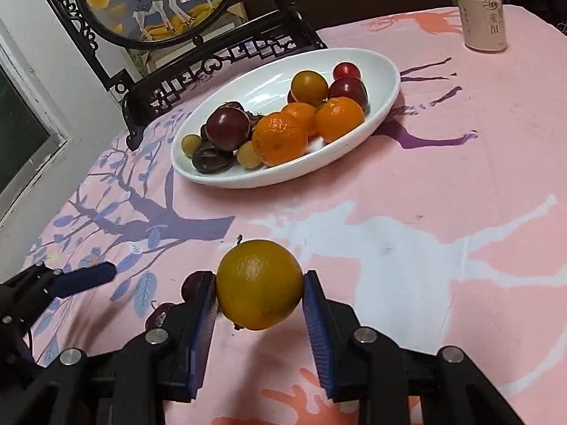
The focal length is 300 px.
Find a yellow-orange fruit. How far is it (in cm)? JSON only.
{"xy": [259, 291], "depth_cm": 11.0}
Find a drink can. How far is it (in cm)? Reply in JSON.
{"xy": [484, 14], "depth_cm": 22.5}
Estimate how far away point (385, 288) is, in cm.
15.0
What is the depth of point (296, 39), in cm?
46.5
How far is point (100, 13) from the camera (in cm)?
39.1
